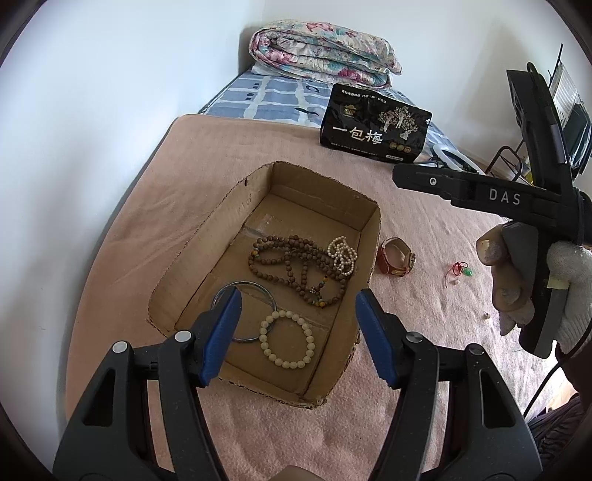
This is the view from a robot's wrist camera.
d_depth(the black printed bag at (374, 125), the spot at pixel (358, 259))	14.8 cm
the spot at pixel (422, 66) range from camera	112.0 cm
farthest of the green charm at (460, 269) and the folded floral quilt at (321, 51)	the folded floral quilt
distance camera to the open cardboard box at (374, 225)	27.8 cm
closer to camera (the red-strapped watch at (395, 256) vs the spot at pixel (418, 194))	the red-strapped watch at (395, 256)
the spot at pixel (254, 350) depth estimate	20.6 cm
real distance the black printed bag at (374, 125) to the folded floral quilt at (321, 51)	71.5 cm
the spot at pixel (217, 282) observed depth	24.5 cm
